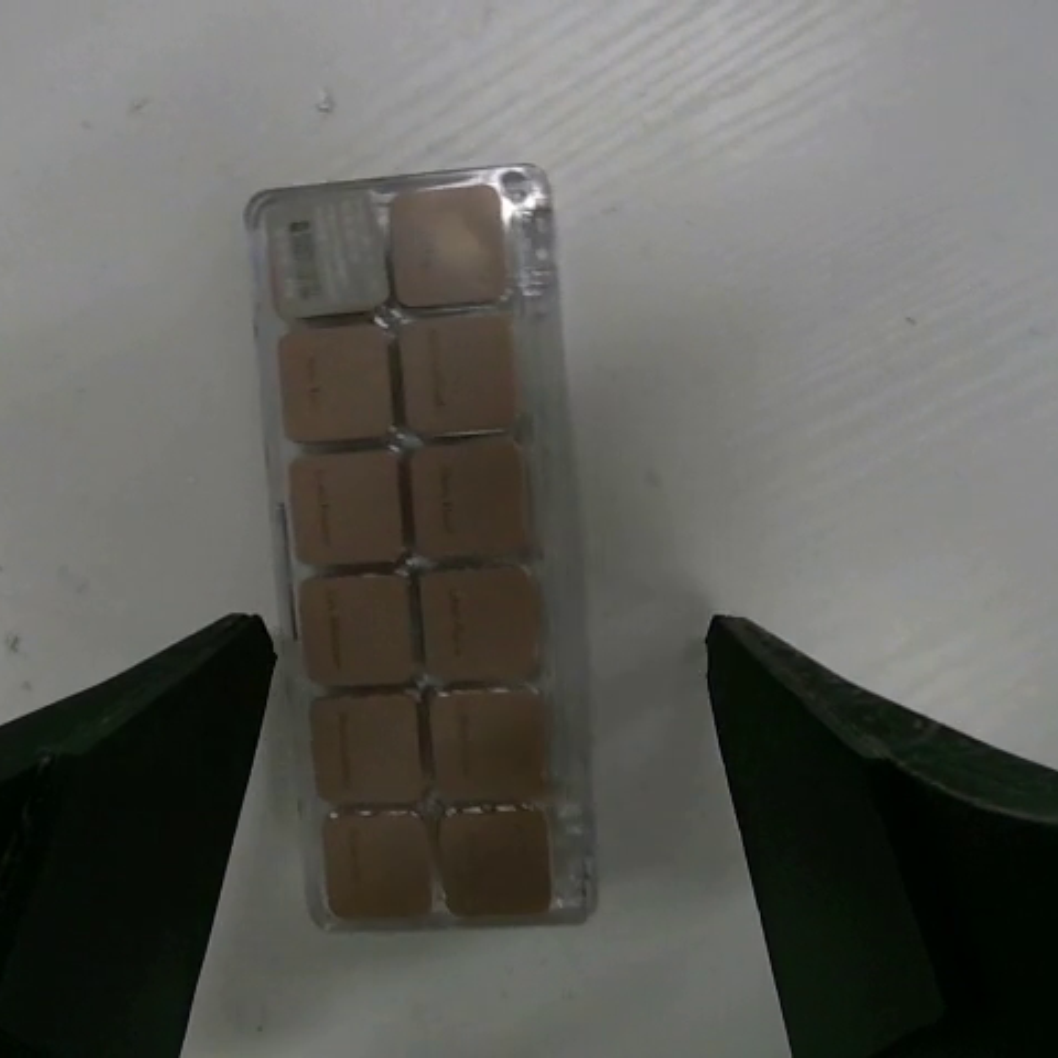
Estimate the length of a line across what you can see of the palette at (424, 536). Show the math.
Real span ≈ 13.2 cm
Edges: (399, 177), (452, 927)
Span in pixels = √((452 − 399)² + (927 − 177)²) = 752 px
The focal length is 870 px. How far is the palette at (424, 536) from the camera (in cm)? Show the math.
Distance from the camera = focal length × real span / span in pixels = 870 × 13.2 / 752 = 15.3 cm
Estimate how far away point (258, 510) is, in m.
0.161
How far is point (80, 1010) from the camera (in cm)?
8.6
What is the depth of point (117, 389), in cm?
16.1
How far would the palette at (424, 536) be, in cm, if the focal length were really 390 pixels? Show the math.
Distance from the camera = focal length × real span / span in pixels = 390 × 13.2 / 752 = 6.8 cm
